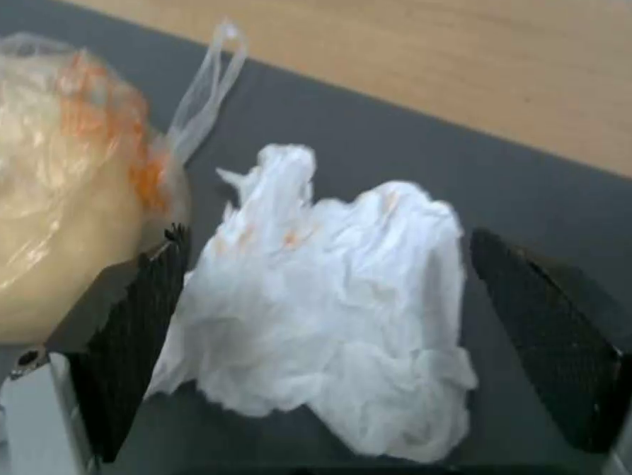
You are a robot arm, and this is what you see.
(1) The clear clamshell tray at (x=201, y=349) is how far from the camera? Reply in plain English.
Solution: I can't tell, because I don't see any clear clamshell tray.
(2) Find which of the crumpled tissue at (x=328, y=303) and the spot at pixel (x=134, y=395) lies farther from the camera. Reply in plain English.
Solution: The crumpled tissue at (x=328, y=303) is deeper.
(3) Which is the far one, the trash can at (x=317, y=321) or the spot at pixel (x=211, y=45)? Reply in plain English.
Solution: I don't see the trash can anywhere in the frame.
